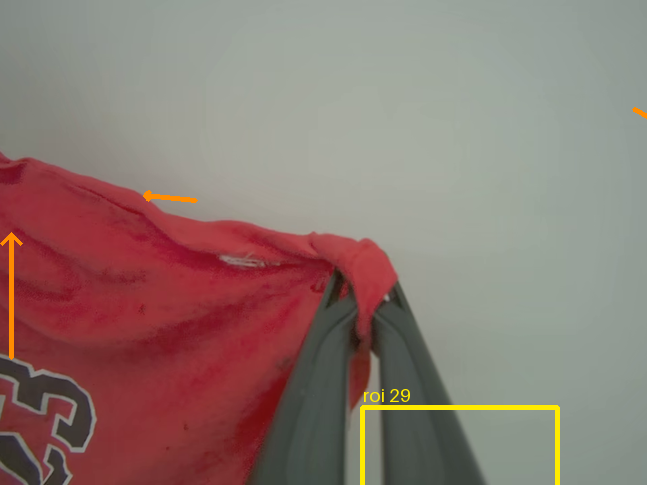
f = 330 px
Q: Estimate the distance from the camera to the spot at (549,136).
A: Somewhere near 24.6 cm.
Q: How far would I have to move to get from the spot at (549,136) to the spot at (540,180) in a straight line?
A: Approximately 3.6 cm.
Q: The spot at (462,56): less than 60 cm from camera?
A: Yes.
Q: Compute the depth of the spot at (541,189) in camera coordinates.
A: Close to 25.6 cm.
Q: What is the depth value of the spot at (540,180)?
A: It's 25.5 cm away.
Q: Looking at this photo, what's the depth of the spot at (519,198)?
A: It's 26.2 cm away.
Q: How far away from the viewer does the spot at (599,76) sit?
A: The camera is 22.9 cm from the spot at (599,76).
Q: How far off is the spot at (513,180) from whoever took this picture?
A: Its depth is about 26.0 cm.
